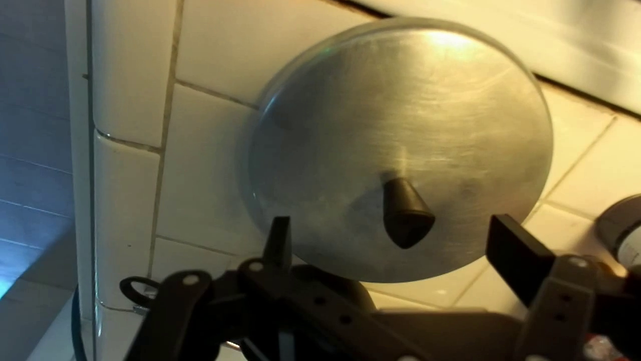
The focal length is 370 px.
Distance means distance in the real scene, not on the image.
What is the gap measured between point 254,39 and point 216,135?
0.056 metres

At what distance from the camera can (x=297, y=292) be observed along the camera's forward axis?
0.311 ft

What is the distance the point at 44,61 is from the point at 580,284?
4.725 feet

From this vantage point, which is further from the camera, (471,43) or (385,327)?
(471,43)

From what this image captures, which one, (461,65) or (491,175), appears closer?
(461,65)

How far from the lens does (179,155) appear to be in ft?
0.678

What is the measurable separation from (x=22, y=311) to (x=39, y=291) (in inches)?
3.88

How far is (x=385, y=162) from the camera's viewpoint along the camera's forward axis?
6.88 inches

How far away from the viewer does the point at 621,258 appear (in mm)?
215

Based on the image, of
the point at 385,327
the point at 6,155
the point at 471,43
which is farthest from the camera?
the point at 6,155

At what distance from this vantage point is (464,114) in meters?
0.163

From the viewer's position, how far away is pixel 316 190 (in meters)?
0.187

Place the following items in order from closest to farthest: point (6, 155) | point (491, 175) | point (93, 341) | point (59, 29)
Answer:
point (491, 175) < point (93, 341) < point (59, 29) < point (6, 155)

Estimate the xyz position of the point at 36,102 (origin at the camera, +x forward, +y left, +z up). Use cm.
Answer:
(120.1, 93.8, 26.6)

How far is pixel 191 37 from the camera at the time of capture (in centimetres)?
17.0

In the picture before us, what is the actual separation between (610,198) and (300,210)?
185 mm

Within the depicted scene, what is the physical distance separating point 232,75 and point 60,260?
73.32 inches

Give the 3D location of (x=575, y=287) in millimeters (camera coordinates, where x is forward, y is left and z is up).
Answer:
(96, -65, -27)

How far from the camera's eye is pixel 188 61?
0.177 m

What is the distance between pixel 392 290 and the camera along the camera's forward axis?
26.8cm

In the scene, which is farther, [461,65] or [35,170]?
[35,170]

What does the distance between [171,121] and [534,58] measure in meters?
0.186

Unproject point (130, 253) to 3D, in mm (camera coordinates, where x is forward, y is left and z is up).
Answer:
(253, 132, -48)
